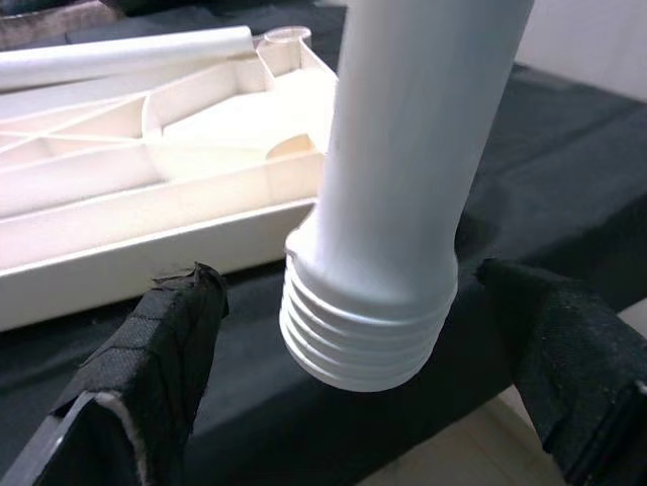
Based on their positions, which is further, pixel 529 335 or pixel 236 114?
pixel 236 114

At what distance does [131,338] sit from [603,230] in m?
0.284

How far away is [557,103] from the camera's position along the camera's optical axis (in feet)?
1.249

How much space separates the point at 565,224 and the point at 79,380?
267 mm

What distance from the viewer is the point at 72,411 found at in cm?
5.6

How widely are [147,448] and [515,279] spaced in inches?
3.04

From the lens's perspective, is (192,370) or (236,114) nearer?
(192,370)

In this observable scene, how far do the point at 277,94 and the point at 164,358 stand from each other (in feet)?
1.174

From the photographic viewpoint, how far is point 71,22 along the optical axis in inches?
38.42

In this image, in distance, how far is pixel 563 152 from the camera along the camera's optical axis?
0.313 m

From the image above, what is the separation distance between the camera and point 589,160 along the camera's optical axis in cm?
30.1

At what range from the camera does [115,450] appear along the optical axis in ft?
0.201

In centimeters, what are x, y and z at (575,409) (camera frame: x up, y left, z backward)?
(-2.7, -4.1, -6.6)

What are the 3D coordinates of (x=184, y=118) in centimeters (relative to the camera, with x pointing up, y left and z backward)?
(11.9, 13.4, -38.7)

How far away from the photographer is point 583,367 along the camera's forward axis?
6.6 centimetres

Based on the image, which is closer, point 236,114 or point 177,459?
point 177,459

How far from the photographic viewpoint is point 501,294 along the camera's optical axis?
3.68 inches

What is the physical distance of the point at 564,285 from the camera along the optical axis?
78 mm

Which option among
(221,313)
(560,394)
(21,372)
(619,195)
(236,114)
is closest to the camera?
(560,394)

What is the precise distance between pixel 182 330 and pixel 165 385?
0.033 ft

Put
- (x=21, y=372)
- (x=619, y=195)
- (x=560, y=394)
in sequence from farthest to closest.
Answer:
(x=619, y=195) → (x=21, y=372) → (x=560, y=394)

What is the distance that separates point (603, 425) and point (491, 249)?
181mm

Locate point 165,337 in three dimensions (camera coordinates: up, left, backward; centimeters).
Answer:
(-1.6, 2.7, -6.9)
